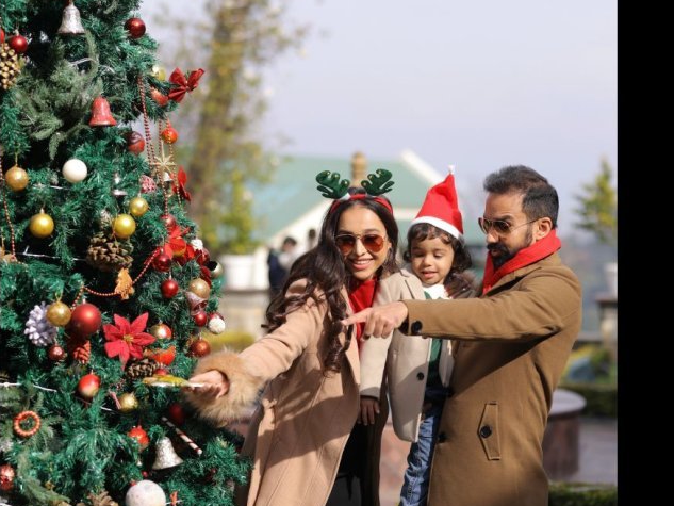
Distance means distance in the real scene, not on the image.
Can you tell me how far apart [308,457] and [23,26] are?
5.83ft

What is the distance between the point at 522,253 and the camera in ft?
11.3

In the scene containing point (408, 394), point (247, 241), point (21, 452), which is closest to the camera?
point (21, 452)

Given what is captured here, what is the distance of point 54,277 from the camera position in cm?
308

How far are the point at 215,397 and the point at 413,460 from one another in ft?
2.81

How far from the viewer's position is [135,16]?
3.41 metres

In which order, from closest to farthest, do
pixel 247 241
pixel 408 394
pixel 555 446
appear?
pixel 408 394 < pixel 555 446 < pixel 247 241

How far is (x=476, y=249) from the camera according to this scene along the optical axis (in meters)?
27.1

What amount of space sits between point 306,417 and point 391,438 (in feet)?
14.9

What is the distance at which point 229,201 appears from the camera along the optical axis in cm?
2328

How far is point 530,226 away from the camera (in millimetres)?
3480

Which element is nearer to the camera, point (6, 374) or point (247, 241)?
point (6, 374)

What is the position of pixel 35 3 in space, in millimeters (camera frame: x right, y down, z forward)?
(-971, -803, 3162)

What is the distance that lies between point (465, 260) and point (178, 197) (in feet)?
4.12

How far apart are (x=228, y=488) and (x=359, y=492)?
507 millimetres

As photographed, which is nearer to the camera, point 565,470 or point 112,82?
point 112,82

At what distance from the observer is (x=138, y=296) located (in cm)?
340

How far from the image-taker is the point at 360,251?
3.73 meters

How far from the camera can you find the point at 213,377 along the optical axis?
3190 mm

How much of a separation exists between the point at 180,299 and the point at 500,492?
4.30 feet

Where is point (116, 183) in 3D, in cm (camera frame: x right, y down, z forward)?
(-72, -23, 323)

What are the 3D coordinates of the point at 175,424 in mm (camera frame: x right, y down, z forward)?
(-561, 595, 3420)
